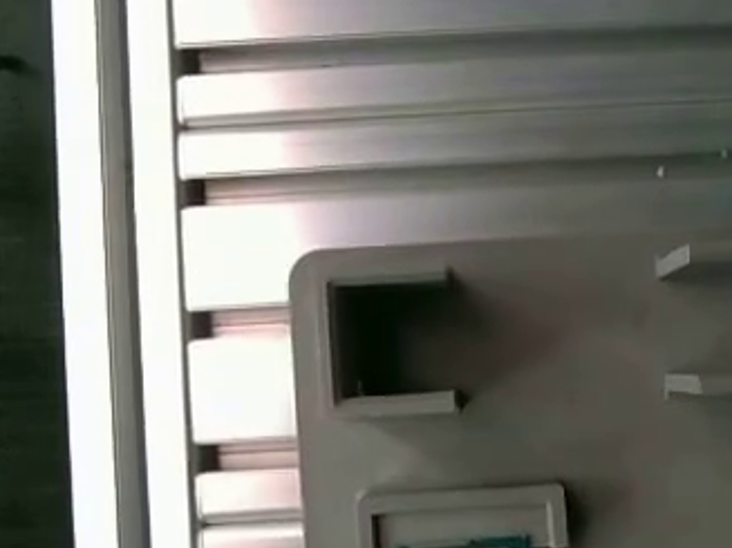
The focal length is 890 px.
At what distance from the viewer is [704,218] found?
258 mm

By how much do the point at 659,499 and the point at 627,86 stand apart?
0.409ft

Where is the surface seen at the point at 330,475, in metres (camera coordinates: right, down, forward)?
(-0.010, 0.059, 0.258)

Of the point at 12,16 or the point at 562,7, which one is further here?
the point at 12,16

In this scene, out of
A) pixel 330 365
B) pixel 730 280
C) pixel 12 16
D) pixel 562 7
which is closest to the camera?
pixel 330 365

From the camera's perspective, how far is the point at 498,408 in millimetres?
254

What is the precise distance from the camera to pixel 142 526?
0.273 metres

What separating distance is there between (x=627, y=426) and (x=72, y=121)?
18.9 cm

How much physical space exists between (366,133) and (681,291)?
0.347 feet

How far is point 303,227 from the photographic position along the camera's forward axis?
273 mm

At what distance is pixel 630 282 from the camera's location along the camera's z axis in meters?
0.252

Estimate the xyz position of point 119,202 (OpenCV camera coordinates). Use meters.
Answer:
(-0.073, -0.021, 0.282)

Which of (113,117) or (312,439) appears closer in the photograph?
(312,439)

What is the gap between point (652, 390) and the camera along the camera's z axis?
24.8 cm

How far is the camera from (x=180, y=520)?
0.885ft

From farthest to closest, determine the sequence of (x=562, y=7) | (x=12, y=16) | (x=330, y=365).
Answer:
(x=12, y=16), (x=562, y=7), (x=330, y=365)

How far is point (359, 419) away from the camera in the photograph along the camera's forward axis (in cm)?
25.8

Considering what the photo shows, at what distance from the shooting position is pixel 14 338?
3.893 ft

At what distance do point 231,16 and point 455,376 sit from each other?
129 millimetres

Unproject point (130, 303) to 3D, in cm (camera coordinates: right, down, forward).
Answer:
(-7.0, 0.9, 28.0)

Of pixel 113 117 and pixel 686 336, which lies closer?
pixel 686 336

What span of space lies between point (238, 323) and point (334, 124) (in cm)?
6.7

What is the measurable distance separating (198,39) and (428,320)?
0.365ft
